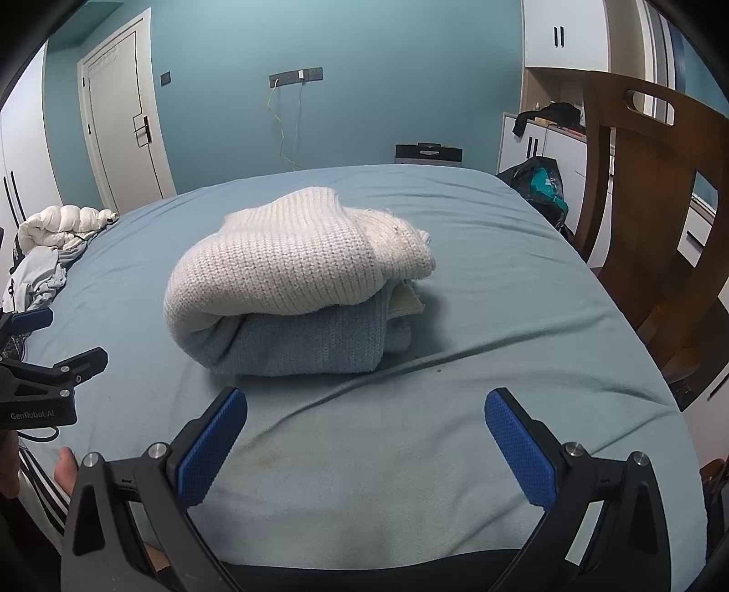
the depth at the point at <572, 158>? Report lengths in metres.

0.92 m.

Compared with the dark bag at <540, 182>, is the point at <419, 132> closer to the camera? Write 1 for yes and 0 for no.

0

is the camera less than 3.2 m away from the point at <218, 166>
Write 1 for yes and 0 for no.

1

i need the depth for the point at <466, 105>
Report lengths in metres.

1.32 m.

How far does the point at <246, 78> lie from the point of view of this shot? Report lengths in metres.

1.17 m.

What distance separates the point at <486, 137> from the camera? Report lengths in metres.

1.45 m.

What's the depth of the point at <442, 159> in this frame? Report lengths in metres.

1.48 m.

